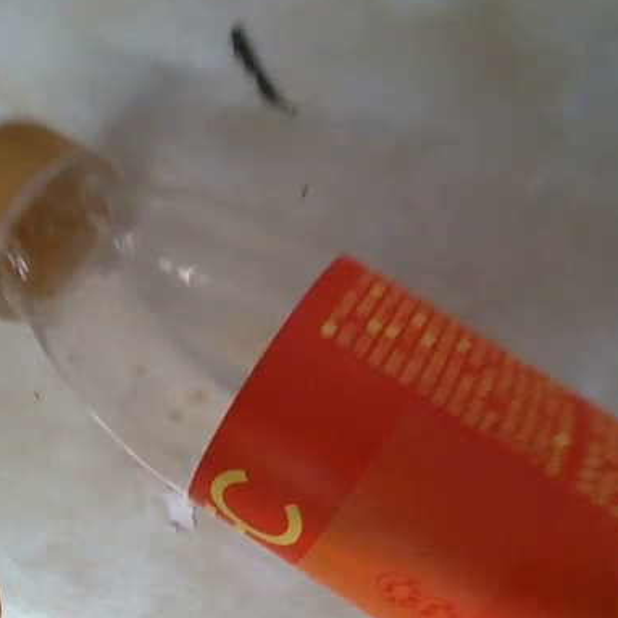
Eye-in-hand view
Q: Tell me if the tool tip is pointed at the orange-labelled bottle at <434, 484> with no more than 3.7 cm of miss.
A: Yes.
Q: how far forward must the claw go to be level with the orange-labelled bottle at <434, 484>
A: About 11 mm.
